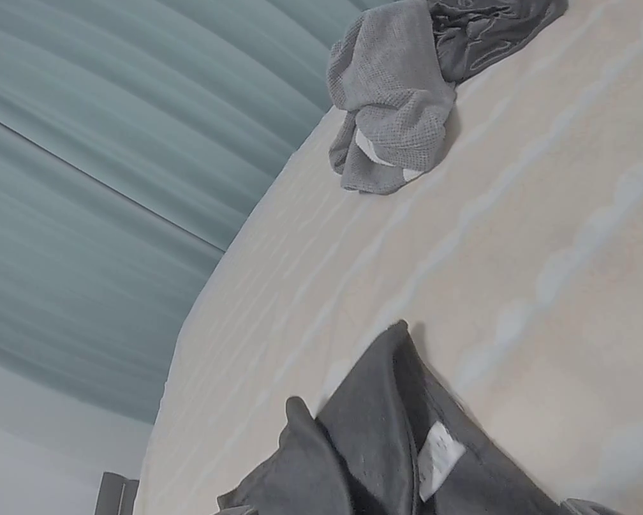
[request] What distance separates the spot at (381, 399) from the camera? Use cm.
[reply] 14.7 centimetres.
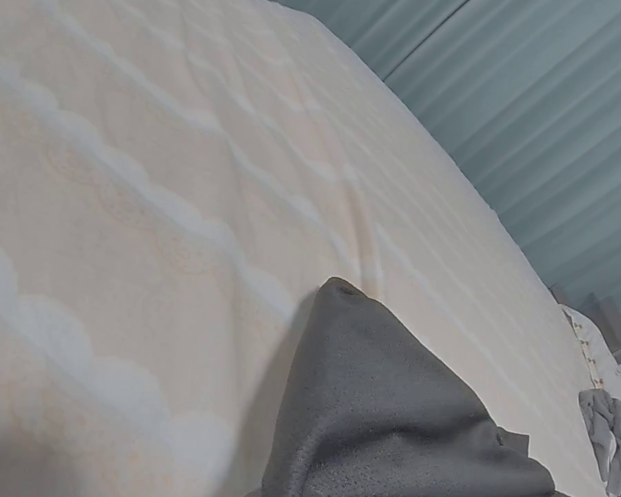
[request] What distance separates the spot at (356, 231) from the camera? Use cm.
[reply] 25.2 centimetres.
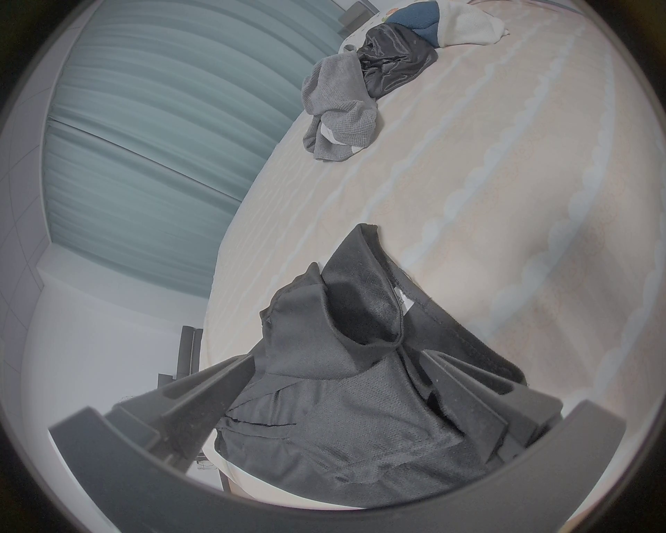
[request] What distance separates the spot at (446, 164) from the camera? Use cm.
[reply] 13.2 centimetres.
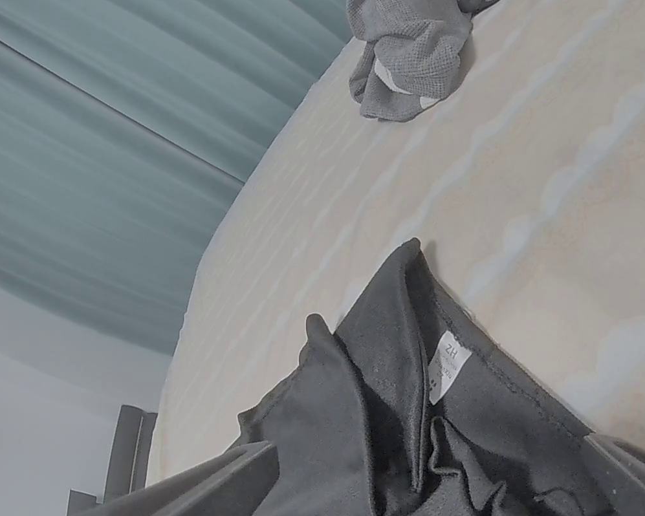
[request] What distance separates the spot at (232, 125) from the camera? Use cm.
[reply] 149.9 centimetres.
